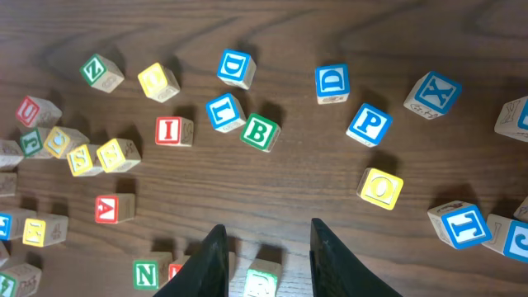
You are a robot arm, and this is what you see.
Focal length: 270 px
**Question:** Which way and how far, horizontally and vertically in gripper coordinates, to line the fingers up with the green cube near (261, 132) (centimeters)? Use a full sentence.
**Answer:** The alignment correction needed for the green cube near (261, 132) in the end effector's frame is 0.1 centimeters left and 2.7 centimeters down.

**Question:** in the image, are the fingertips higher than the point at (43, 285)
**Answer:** Yes.

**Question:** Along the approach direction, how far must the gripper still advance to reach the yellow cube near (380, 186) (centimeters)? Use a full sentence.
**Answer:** To be level with the yellow cube near (380, 186), the gripper must still advance 13.3 centimeters.

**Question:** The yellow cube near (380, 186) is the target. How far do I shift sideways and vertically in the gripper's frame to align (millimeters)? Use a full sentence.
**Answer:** The in-plane displacement from the gripper axis to the yellow cube near (380, 186) amounts to 107 millimeters right and 61 millimeters down.

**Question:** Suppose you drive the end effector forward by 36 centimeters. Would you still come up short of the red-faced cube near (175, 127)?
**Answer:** no

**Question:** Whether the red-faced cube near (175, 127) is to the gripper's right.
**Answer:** no

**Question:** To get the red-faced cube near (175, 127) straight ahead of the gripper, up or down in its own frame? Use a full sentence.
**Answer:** In the tool frame, pointing straight at the red-faced cube near (175, 127) requires the gripper to move down.

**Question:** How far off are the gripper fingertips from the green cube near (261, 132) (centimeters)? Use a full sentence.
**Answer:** From the fingertips, the distance to the green cube near (261, 132) comes to 18.0 centimeters.

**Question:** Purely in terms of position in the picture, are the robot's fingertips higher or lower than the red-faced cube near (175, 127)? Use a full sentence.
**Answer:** In the picture, the robot's fingertips appear lower than the red-faced cube near (175, 127).

